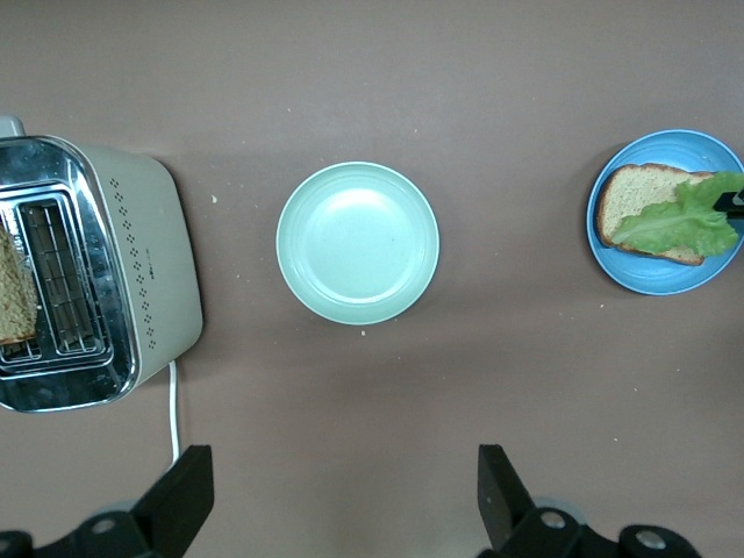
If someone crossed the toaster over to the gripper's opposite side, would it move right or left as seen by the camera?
Right.
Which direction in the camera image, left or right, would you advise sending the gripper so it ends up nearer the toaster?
Left.
